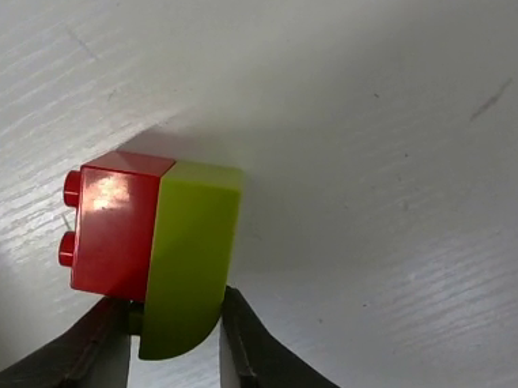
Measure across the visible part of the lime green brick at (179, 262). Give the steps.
True size ~ 1.9 cm
Opposite edges: (151, 258), (228, 269)
Size in pixels = sqrt((228 - 151)**2 + (269 - 258)**2) = 78 px
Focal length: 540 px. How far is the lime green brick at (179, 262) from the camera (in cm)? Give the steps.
Depth = focal length * true size / size in pixels = 540 * 1.9 / 78 = 13.2 cm
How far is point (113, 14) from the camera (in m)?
0.145
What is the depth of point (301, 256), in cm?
15.7
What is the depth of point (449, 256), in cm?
15.1
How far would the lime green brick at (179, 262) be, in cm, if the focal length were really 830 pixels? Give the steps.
Depth = focal length * true size / size in pixels = 830 * 1.9 / 78 = 20.2 cm
